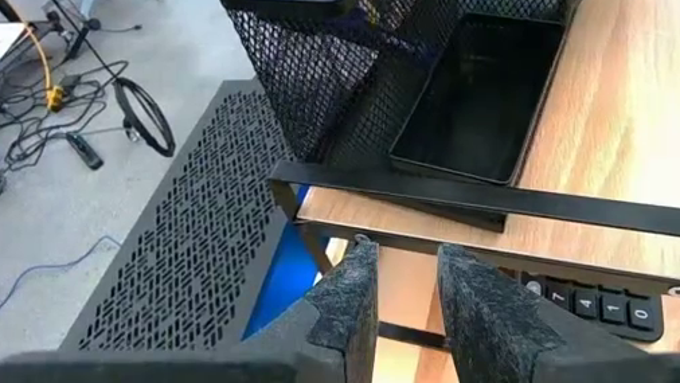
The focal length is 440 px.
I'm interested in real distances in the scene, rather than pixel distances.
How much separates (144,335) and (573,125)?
526 mm

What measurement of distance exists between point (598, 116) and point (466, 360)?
0.570ft

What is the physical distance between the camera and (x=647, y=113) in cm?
19.9

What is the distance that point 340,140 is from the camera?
218mm

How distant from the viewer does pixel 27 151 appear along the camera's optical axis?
1863 millimetres

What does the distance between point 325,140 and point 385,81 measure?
0.040 meters

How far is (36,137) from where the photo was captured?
1915 mm

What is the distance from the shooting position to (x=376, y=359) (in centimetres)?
30.6

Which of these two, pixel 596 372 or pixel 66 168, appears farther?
pixel 66 168

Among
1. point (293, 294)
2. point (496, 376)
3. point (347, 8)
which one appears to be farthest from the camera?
point (293, 294)

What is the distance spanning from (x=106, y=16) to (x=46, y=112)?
0.820m

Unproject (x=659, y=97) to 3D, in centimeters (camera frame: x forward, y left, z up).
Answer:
(20.4, -15.9, 4.7)

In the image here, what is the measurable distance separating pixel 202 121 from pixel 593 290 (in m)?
0.671

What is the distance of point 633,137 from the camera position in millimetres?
193

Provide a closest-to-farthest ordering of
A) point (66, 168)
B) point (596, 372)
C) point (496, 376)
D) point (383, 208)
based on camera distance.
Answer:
point (596, 372) → point (496, 376) → point (383, 208) → point (66, 168)

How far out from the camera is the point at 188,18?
230.8cm

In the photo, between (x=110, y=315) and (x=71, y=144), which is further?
(x=71, y=144)

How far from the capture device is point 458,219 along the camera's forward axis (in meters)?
0.191

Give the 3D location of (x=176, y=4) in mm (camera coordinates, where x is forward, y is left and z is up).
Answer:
(2429, 889, 1022)

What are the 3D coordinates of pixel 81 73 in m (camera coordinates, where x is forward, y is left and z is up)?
(2.179, 1.246, 0.572)

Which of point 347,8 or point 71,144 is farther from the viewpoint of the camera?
point 71,144

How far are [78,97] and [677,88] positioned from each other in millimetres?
2314

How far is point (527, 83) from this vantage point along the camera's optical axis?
215 mm
